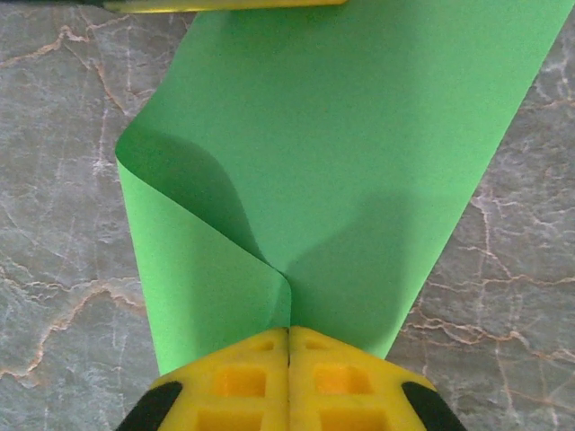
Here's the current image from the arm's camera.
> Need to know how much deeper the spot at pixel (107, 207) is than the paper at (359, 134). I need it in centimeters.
2.7cm
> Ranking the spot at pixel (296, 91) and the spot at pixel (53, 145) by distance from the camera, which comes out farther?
the spot at pixel (53, 145)
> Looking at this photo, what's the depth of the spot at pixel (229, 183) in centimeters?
10.2cm
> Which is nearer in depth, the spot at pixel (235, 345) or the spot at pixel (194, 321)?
the spot at pixel (235, 345)
